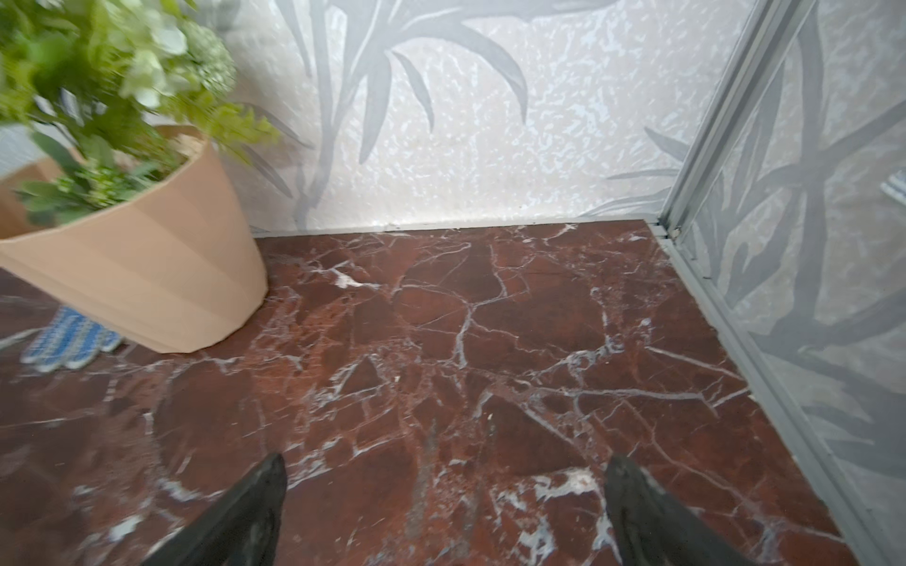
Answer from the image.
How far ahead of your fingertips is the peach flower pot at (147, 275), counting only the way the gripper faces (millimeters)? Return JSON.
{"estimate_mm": 196}
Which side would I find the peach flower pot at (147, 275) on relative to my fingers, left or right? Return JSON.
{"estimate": "left"}
